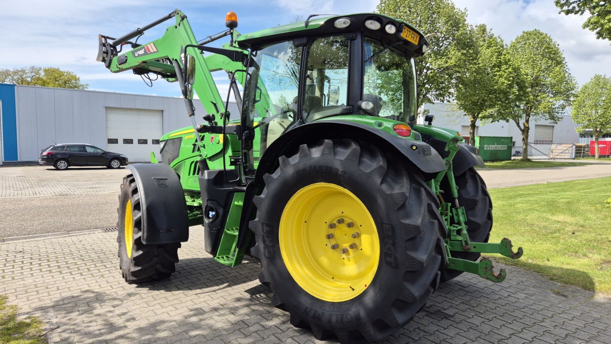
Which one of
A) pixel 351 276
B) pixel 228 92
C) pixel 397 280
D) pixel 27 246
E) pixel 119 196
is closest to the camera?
pixel 397 280

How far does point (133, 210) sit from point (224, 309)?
1.52 m

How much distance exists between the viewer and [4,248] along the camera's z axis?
6148 millimetres

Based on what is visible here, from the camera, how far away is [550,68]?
2942cm

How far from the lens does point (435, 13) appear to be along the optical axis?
21.6m

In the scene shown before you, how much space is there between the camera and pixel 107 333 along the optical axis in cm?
333

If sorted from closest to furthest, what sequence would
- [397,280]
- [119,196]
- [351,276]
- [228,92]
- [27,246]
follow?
[397,280] < [351,276] < [228,92] < [119,196] < [27,246]

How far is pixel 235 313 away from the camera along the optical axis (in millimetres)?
3744

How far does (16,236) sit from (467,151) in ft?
24.0

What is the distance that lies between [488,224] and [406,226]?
2063mm

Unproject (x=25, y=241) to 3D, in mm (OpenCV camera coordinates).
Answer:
(-4616, 1141, 6625)

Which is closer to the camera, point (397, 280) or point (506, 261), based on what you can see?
point (397, 280)

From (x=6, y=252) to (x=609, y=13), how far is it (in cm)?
1138

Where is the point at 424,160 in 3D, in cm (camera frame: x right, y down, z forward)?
(83, -8, 280)

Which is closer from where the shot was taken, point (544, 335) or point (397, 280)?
point (397, 280)

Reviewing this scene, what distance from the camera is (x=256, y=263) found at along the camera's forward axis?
532cm

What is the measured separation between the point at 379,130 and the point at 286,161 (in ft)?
2.54

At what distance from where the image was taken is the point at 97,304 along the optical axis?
13.0ft

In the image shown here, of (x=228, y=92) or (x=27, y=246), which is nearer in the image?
(x=228, y=92)

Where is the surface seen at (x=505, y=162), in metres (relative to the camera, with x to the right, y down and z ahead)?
(16.03, -0.80, 32.25)

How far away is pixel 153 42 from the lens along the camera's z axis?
564 cm

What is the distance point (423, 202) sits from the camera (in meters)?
2.76

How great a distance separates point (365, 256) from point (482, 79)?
2382 cm
